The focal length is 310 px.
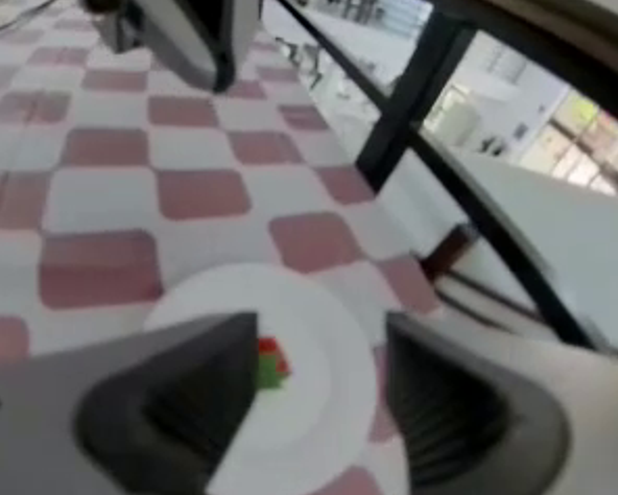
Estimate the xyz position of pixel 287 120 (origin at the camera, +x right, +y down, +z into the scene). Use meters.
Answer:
(-0.033, -0.186, 0.434)

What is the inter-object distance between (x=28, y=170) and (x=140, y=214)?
0.13m

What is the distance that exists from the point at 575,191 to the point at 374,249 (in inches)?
69.21

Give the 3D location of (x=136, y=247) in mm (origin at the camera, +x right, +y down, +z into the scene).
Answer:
(-141, 5, 245)

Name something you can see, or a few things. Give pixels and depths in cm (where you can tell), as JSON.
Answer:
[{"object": "plate", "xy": [322, 443], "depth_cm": 20.7}, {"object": "strawberry", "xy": [272, 360]}]

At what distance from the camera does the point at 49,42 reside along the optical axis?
357 mm

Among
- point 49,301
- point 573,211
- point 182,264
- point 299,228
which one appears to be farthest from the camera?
point 573,211

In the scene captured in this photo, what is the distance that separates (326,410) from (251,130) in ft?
1.08

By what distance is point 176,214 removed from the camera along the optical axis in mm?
277

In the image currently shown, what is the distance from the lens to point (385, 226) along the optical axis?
0.36 meters

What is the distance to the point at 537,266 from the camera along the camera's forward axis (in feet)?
1.01

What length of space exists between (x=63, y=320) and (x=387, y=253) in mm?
294

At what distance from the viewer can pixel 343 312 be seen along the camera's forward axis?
268 millimetres

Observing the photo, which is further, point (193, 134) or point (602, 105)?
point (193, 134)

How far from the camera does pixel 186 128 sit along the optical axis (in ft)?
1.15

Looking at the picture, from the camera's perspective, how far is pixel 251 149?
36.8 centimetres

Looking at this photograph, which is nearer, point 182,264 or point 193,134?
point 182,264

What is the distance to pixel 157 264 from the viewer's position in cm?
24.4
